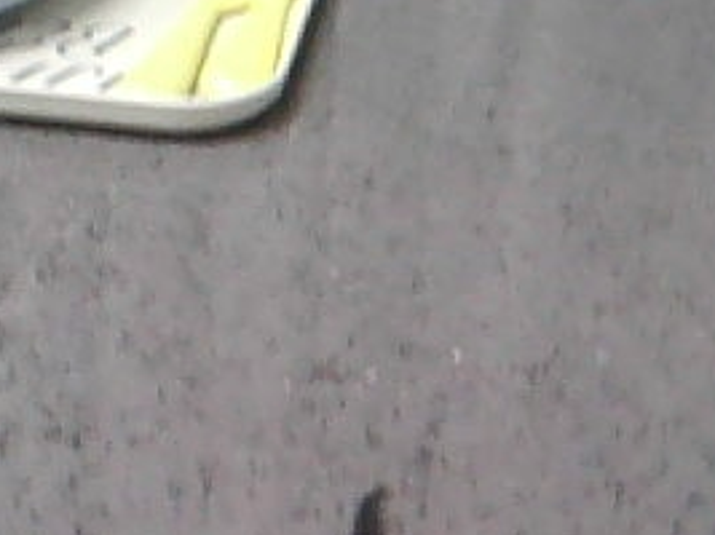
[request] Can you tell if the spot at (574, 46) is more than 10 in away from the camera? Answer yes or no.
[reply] Yes.
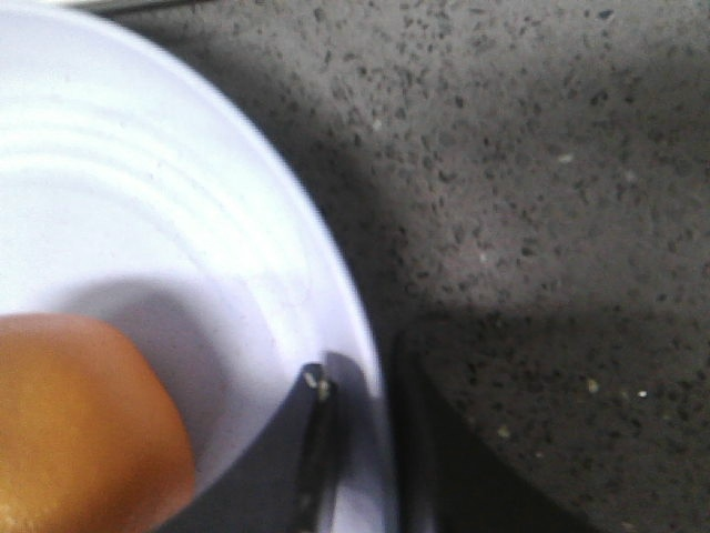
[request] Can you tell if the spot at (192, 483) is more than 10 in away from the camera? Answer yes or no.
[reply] No.
